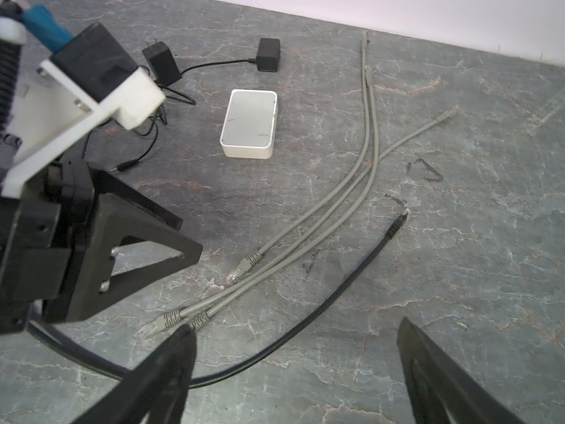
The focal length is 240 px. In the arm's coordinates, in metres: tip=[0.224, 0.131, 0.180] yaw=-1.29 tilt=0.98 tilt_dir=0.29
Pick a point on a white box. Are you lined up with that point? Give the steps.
White box: at (246, 139)
Where the gripper would land if it went straight down: (296, 342)
Offset right in the image: about -0.066 m
Offset up in the image: about 0.224 m
Image right, in the arm's axes = (cos(yaw), sin(yaw)) = (cos(-1.29), sin(-1.29)) = (0.277, -0.961)
Image up, in the arm's axes = (-sin(yaw), cos(yaw)) = (0.961, 0.277)
Move = offset right * image right + offset up * image up = -0.066 * (0.277, -0.961) + 0.224 * (0.961, 0.277) = (0.197, 0.125) m
New position = tip + move = (0.224, 0.131) + (0.197, 0.125) = (0.421, 0.256) m
Distance to move = sqrt(0.197^2 + 0.125^2) = 0.233 m
Lined up (within 0.02 m)? 0.233 >= 0.02, so no
